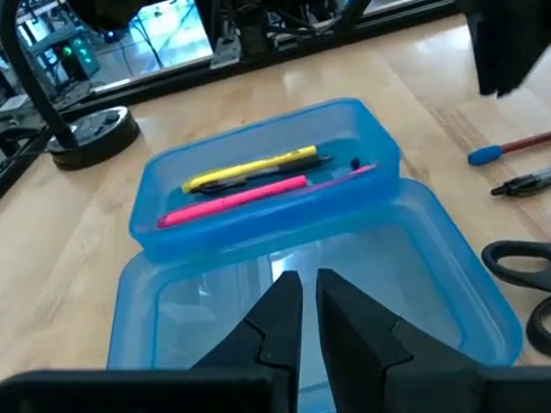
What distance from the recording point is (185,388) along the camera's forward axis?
3.5cm

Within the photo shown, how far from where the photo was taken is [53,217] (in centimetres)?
44.2

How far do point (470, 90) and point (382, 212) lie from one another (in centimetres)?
22.1

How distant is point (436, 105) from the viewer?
1.331 ft

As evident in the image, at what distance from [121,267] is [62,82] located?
13.986ft

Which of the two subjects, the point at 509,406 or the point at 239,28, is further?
the point at 239,28

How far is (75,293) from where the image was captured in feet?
1.063

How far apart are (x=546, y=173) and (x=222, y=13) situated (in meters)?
0.510

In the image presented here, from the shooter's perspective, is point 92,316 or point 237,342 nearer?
point 237,342

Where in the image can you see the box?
(446,264)

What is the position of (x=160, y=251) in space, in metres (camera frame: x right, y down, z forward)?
(-0.086, 0.033, 0.290)

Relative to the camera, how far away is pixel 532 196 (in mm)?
274

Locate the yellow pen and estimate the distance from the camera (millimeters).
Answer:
(248, 170), 380 millimeters

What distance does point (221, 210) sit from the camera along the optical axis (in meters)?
0.343

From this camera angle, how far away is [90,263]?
13.90 inches

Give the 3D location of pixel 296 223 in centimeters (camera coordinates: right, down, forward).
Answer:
(1.5, 1.3, 29.1)

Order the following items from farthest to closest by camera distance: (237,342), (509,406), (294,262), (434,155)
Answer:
(434,155), (294,262), (237,342), (509,406)

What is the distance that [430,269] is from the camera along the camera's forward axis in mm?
244

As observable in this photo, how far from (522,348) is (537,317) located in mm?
17
